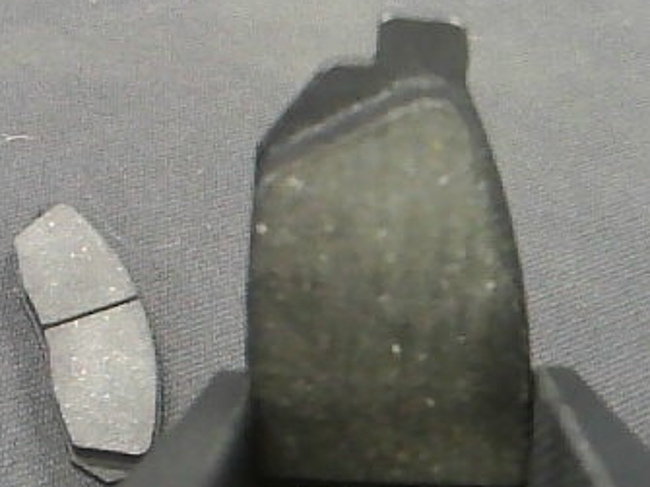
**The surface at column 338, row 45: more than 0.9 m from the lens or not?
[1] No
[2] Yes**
1

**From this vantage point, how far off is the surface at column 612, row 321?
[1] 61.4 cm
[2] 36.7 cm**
2

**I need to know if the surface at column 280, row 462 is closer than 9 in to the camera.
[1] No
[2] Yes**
2

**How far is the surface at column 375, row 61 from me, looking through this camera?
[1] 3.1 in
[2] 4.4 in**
2

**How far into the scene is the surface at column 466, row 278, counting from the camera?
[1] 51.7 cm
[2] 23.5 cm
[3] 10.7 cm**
3

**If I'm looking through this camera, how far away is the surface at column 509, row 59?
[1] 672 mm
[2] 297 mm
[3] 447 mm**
3

